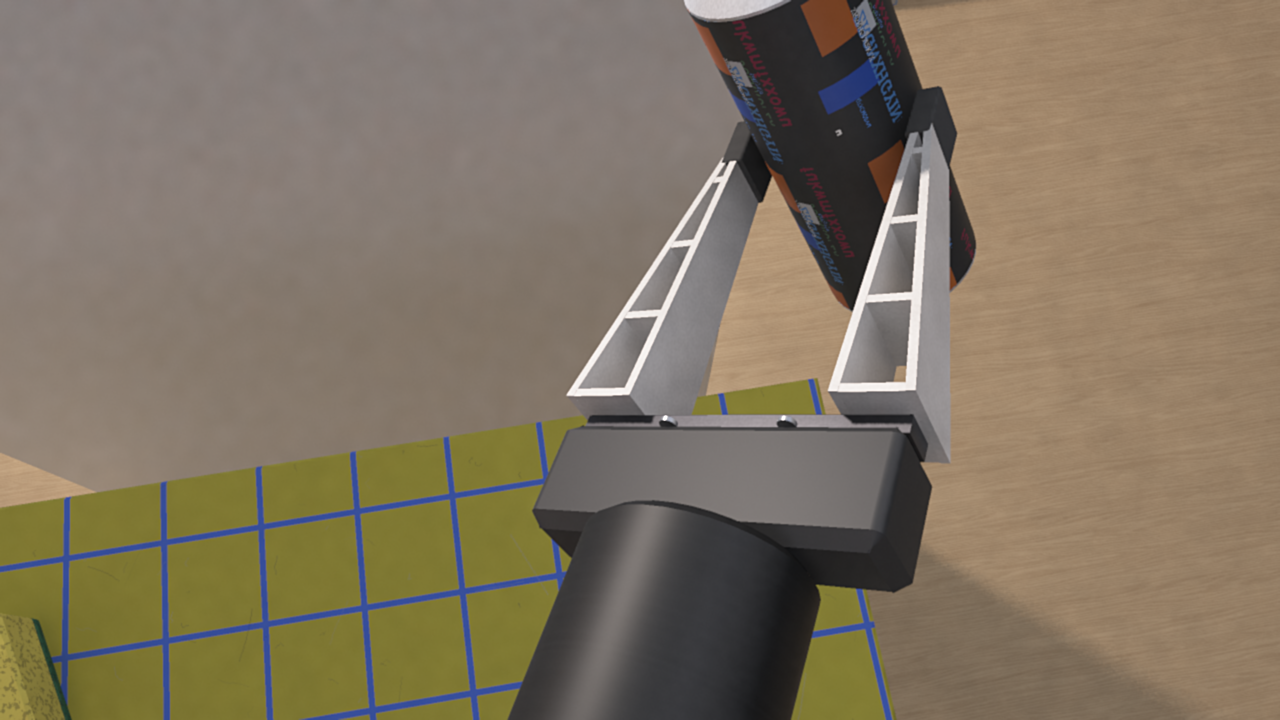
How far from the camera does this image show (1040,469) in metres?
1.426

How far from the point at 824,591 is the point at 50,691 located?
0.415m

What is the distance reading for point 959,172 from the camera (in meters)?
1.576

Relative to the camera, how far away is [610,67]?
2.047 feet

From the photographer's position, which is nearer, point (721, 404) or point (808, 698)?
point (808, 698)

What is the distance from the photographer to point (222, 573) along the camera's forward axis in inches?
22.69

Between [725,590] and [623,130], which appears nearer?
[725,590]

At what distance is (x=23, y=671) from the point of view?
0.528 meters

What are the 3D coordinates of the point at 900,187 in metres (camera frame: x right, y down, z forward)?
(0.071, -0.047, 0.284)

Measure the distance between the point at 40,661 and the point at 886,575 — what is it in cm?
50.4

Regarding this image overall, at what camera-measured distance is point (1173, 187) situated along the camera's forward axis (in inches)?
61.69

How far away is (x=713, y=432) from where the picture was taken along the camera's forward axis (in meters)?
0.256

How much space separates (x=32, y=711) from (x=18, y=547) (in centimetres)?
10.5

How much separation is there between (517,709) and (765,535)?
0.064m

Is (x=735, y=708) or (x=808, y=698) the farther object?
(x=808, y=698)

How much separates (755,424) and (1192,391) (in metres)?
1.418

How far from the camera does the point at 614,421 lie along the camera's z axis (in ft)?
0.935

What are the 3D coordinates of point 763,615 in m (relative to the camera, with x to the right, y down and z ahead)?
(0.026, 0.054, 0.217)

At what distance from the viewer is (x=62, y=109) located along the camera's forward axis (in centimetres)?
57.6

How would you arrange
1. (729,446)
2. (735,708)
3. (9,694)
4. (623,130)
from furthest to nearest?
(623,130) > (9,694) > (729,446) > (735,708)

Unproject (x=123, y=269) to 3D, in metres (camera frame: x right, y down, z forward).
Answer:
(-0.379, -0.066, 0.760)

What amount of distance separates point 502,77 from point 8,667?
41.2 centimetres

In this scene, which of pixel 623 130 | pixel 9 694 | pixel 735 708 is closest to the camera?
pixel 735 708
